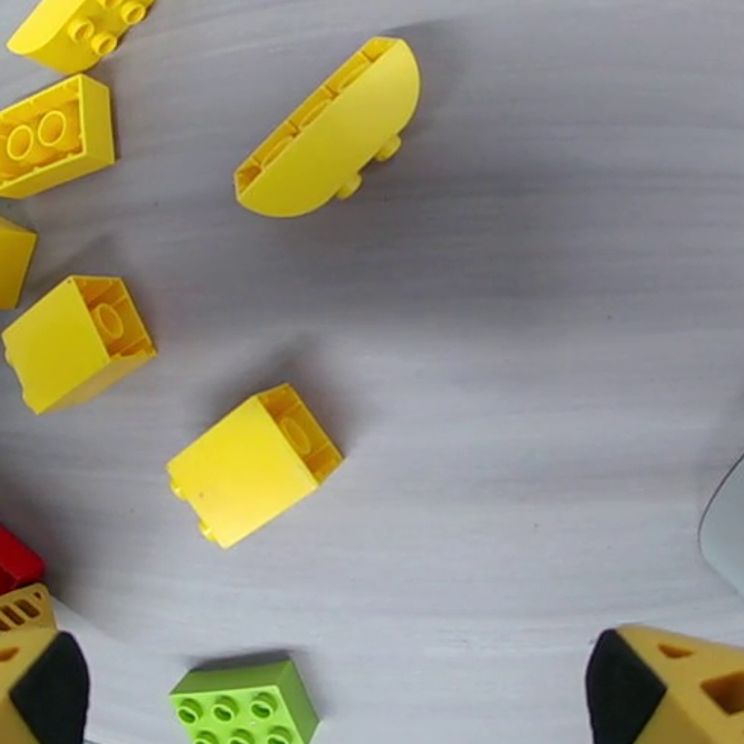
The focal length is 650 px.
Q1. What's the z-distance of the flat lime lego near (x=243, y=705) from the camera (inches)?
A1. Approx. 8 in

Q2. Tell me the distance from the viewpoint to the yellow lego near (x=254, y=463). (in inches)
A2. Approx. 7 in

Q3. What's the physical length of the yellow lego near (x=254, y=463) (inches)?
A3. Approx. 2 in

